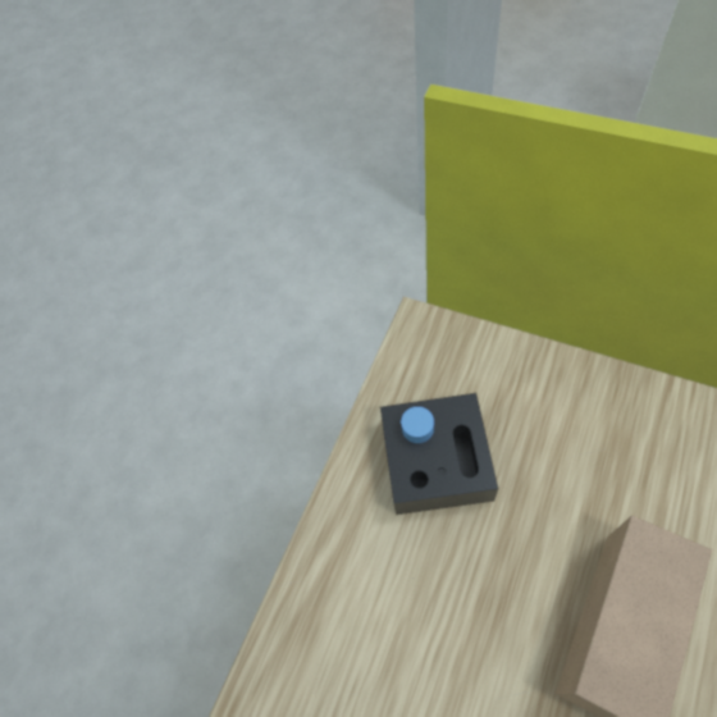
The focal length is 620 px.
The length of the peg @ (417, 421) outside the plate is 1.8 centimetres.
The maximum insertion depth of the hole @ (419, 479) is 2.5 centimetres.
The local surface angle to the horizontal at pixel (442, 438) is 0°.
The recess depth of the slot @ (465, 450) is 3.1 centimetres.
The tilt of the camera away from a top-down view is 29°.
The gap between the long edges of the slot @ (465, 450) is 1.8 centimetres.
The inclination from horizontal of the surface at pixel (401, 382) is 0°.
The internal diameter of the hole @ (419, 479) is 1.8 centimetres.
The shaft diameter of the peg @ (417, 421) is 3.1 centimetres.
